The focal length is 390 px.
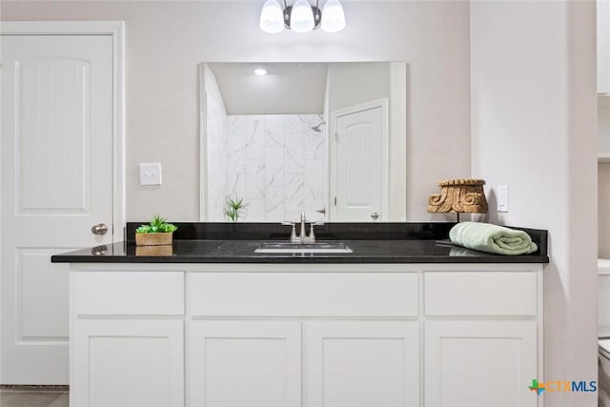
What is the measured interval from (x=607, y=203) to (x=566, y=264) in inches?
27.5

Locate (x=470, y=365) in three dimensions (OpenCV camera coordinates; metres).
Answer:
(0.59, 0.58, 1.41)

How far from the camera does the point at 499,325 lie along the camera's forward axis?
141cm

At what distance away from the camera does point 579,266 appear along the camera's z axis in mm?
1316

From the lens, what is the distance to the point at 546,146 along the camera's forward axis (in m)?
1.41

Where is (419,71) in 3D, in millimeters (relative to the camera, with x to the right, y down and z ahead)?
(587, -678, 2014)

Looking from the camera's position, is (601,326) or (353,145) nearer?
(601,326)

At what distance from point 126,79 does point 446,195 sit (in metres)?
1.70

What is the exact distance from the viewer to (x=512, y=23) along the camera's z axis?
63.9 inches

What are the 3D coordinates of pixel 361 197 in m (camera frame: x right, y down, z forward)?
(0.29, -0.03, 2.01)

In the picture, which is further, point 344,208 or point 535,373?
point 344,208

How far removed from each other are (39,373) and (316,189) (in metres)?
1.71

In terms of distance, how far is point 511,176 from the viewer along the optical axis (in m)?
1.65

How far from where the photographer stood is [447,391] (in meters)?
1.41

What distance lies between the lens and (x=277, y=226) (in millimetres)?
2025

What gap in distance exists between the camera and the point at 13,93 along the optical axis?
2.01 metres

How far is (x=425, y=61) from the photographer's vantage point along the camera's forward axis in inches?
79.2

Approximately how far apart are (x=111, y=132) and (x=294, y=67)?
0.99 meters

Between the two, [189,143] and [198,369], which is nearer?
[198,369]

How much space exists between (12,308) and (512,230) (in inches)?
94.4

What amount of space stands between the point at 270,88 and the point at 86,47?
959 millimetres
